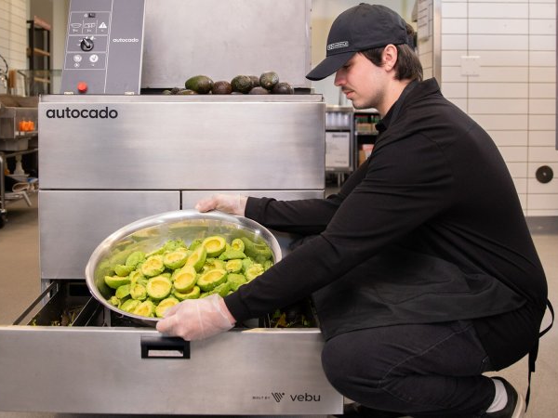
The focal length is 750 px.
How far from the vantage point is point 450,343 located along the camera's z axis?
162 centimetres

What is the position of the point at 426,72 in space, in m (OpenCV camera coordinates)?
(1.14, -1.06, 5.91)

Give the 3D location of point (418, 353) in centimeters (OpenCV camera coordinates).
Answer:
(29, 30, 160)

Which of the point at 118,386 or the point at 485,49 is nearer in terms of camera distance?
the point at 118,386

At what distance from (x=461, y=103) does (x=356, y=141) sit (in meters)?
3.68

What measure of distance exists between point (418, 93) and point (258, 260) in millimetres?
657

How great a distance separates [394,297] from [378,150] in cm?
32

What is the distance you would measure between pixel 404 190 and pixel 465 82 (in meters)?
4.35

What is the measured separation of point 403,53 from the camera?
1.75m

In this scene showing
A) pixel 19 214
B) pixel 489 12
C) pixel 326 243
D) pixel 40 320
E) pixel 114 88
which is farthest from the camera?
pixel 19 214

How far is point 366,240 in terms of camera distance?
1592mm

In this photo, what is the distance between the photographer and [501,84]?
18.8 feet

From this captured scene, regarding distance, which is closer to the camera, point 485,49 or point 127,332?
point 127,332

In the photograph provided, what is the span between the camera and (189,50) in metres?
2.89

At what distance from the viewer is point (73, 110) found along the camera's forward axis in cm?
217

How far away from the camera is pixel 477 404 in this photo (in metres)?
1.70

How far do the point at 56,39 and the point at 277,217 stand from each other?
11.8 m

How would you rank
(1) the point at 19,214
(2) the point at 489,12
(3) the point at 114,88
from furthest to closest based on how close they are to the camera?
(1) the point at 19,214 → (2) the point at 489,12 → (3) the point at 114,88

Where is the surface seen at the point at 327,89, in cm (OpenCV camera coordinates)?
(78, -191, 1208)

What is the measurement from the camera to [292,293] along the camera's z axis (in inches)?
63.6

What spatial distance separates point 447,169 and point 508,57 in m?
4.46

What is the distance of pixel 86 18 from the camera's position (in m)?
2.48

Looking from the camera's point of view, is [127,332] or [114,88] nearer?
[127,332]
